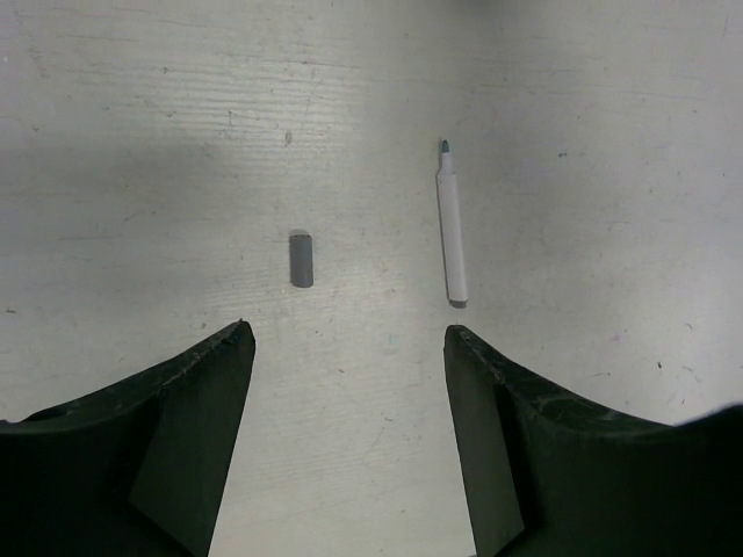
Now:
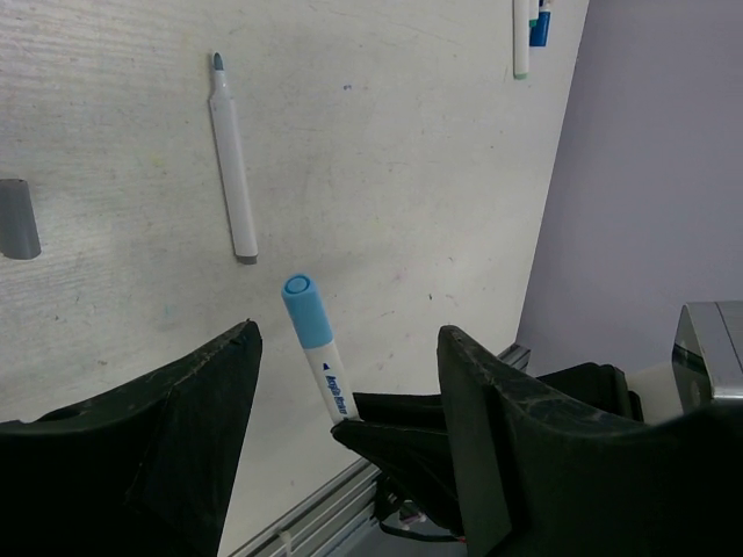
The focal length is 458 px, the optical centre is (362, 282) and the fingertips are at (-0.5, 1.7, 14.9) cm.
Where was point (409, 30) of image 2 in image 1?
[634, 96]
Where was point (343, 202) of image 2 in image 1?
[554, 259]
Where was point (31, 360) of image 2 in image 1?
[298, 359]
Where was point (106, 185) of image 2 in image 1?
[358, 239]
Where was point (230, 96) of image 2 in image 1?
[452, 172]
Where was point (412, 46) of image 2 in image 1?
[638, 110]
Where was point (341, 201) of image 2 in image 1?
[553, 258]
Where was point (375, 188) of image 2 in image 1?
[591, 246]
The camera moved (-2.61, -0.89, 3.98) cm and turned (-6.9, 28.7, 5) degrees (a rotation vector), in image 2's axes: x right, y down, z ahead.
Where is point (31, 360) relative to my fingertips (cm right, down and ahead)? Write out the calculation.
In image 1: (298, 359)
Lens distortion: small
Corrected for the turn = (298, 359) rotated by (6.9, -28.7, -5) degrees = (32, 331)
Disparity in y = 331 - 360 = -29 px
Pixels from centre = 331 - 282 = 49 px
Depth = (focal length · move down - pixels from centre · move ahead) / disparity = (458 · (-0.89) - 49 · 3.98) / (-29) = (-407.62 - 195.02) / (-29) = -602.64 / (-29) = 20.8 cm
Right of the camera ≈ -15.3 cm
Down from the camera ≈ 3.6 cm
From the fingertips = (right, down, depth) - fingertips = (-15.3, 3.6, 20.8) - (-0.5, 1.7, 14.9) = (-14.8, 1.9, 5.9) cm
Between the fingers? no
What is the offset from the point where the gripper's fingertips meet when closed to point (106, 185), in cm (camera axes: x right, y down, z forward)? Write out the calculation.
In image 1: (358, 239)
Lens distortion: small, but there's too little parallax to triangulate reliably
Estimated depth ≈ 20.5 cm
Right of the camera ≈ -11.6 cm
Down from the camera ≈ -4.4 cm
From the fingertips = (right, down, depth) - fingertips = (-11.6, -4.4, 20.5) - (-0.5, 1.7, 14.9) = (-11.1, -6.1, 5.6) cm
Between the fingers? no
